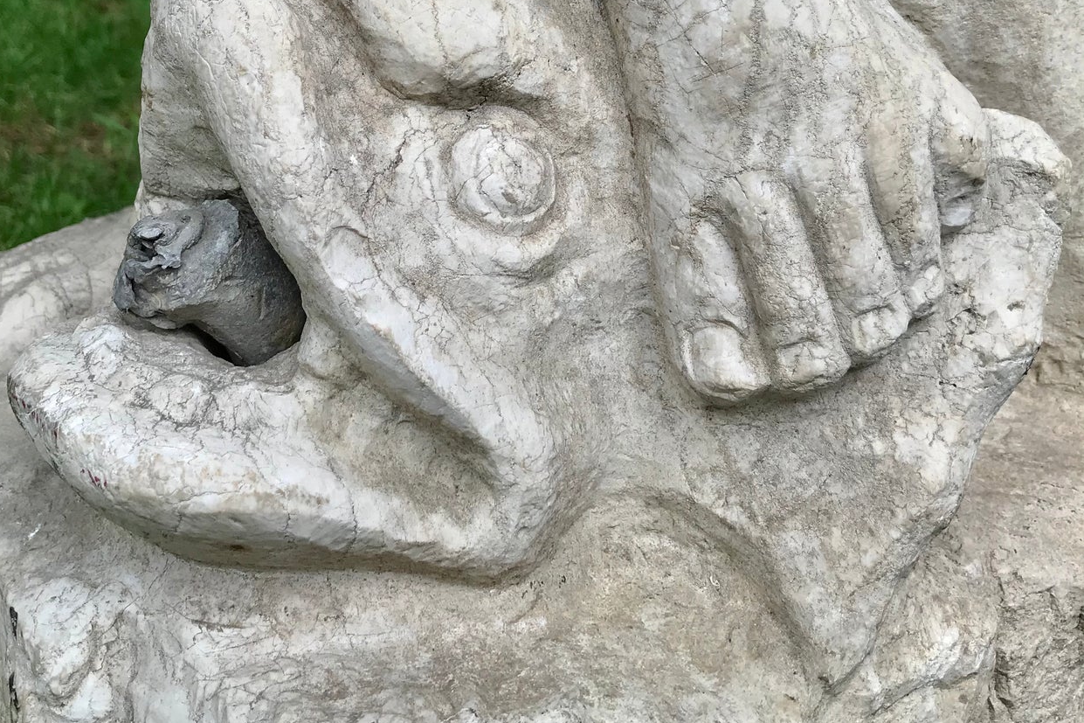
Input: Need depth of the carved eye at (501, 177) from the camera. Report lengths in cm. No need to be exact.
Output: The depth is 87 cm.
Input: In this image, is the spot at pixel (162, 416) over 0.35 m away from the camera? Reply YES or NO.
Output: YES.
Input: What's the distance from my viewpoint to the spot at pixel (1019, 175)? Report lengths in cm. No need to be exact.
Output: 91 cm, roughly.
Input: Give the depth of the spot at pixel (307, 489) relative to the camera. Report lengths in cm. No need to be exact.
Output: The spot at pixel (307, 489) sits about 84 cm away.
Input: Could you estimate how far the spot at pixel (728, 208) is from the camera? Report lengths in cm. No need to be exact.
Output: Estimated at 86 cm.
